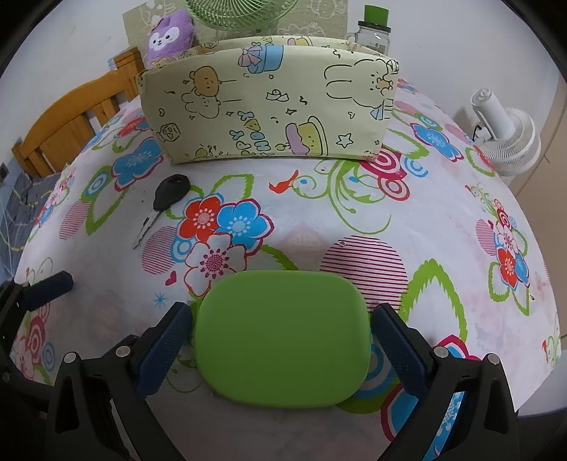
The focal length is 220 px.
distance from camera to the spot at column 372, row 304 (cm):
11.4
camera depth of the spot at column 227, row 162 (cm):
18.0
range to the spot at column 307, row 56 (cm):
9.9
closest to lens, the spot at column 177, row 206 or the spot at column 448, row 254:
spot at column 448, row 254
